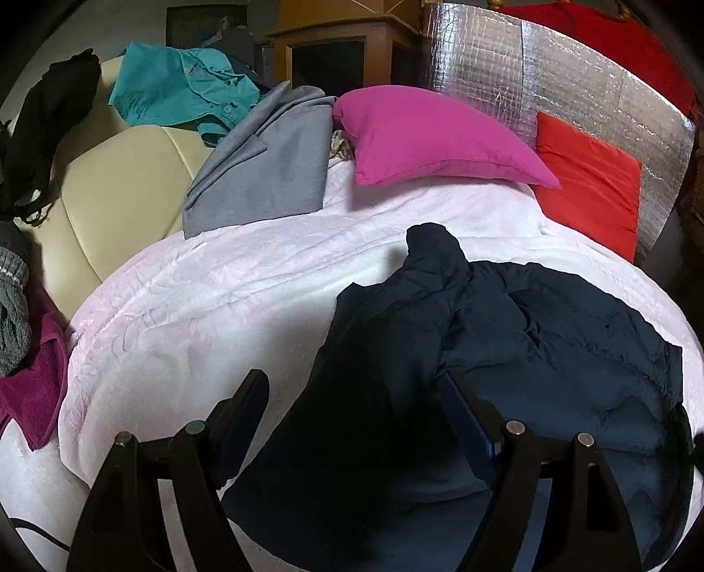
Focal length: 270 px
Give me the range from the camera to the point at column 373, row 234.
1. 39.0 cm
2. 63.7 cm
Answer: 1
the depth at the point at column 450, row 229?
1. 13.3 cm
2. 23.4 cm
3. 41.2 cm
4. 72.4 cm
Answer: 3
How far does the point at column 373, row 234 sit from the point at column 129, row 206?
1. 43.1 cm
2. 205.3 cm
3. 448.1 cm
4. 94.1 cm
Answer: 1
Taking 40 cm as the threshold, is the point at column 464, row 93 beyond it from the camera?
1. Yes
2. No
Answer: 1
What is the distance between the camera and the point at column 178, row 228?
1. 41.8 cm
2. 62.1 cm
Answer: 1
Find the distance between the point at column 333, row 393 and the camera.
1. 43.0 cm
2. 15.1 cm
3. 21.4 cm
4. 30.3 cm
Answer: 2
